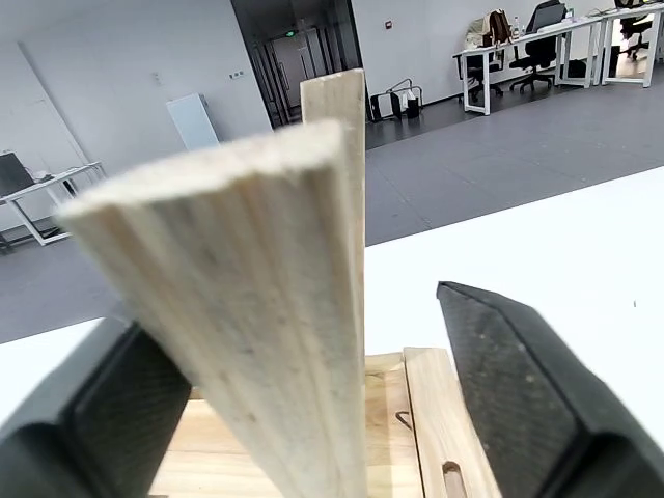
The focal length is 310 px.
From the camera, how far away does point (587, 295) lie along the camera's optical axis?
0.964 ft

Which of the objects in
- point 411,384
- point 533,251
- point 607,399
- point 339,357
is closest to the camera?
point 607,399

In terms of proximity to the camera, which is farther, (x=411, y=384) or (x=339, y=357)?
(x=411, y=384)

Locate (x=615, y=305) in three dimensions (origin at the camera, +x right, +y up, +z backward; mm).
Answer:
(250, -33, -275)

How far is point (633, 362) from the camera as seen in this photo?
0.227 metres

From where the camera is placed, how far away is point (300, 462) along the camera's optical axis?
0.305ft

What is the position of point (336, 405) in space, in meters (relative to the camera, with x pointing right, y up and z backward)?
(0.002, -0.035, -0.079)

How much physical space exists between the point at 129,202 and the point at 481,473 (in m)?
0.223

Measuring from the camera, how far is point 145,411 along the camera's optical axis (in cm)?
6.3

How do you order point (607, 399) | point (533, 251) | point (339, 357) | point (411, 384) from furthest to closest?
point (533, 251) > point (411, 384) > point (339, 357) > point (607, 399)

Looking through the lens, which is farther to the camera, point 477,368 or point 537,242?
point 537,242

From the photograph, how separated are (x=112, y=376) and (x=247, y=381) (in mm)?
26

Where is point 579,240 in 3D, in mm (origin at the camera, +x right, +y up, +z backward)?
(288, 32, -364)

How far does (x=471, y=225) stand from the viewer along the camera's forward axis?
0.455 meters

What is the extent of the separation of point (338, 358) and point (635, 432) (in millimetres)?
49

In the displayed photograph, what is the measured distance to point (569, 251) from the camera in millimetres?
353

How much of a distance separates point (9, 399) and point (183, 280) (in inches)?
20.66

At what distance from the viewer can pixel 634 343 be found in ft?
0.786

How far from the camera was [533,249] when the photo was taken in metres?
0.372

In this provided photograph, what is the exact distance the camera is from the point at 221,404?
0.253 ft

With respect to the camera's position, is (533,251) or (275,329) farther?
(533,251)
